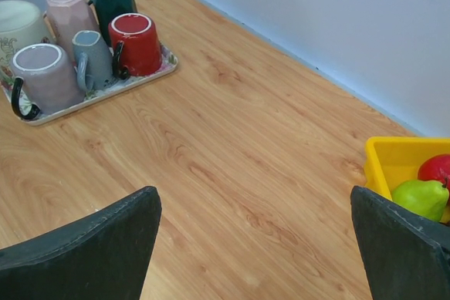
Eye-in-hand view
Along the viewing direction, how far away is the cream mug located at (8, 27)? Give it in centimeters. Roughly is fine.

The depth is 52 centimeters.

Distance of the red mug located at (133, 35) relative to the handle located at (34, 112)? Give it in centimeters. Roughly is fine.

Somewhere around 21 centimeters.

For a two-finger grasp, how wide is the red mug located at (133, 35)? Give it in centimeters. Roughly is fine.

Looks like 8 centimeters.

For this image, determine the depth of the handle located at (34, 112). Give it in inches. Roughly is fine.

Roughly 22 inches from the viewpoint.

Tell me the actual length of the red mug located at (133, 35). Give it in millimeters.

It measures roughly 113 millimeters.

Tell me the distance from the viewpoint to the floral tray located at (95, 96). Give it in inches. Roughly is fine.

It's roughly 23 inches from the lens.

